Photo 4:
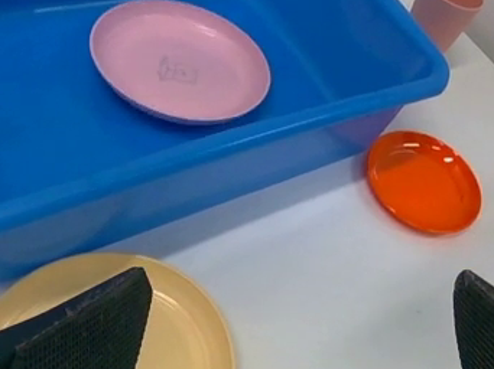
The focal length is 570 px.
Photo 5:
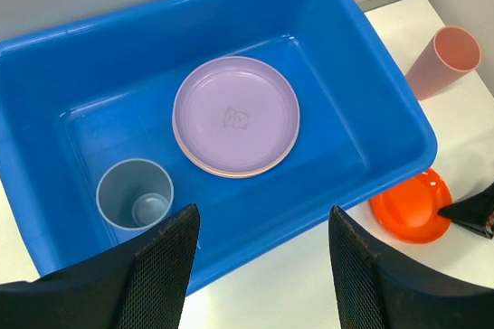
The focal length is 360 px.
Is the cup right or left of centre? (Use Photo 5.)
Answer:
Left
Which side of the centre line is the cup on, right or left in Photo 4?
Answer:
Right
